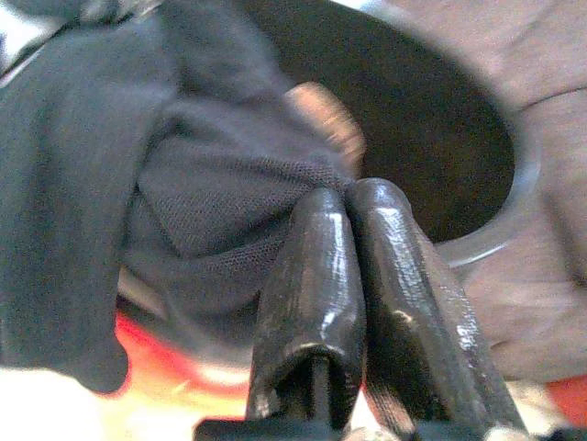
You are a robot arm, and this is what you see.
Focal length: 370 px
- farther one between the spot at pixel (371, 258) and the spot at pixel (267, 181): The spot at pixel (267, 181).
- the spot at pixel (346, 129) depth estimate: 378 millimeters.
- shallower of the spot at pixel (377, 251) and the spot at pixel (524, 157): The spot at pixel (377, 251).
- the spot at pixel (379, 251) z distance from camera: 64 millimeters.
